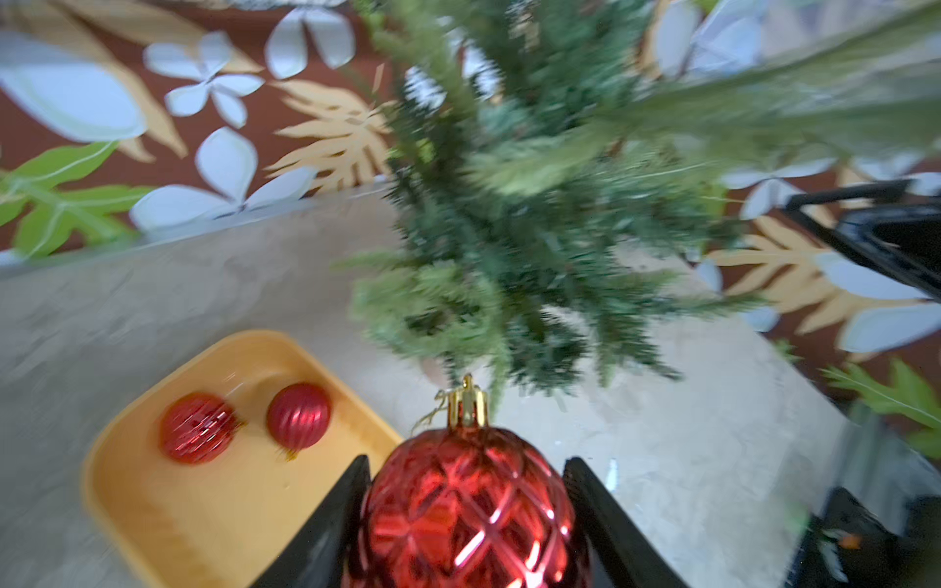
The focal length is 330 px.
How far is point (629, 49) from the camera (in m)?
0.13
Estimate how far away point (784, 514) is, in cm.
41.8
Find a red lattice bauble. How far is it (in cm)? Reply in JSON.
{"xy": [468, 515], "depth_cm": 6.3}
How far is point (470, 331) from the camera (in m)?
0.18
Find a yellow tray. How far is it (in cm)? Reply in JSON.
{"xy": [197, 525], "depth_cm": 28.3}
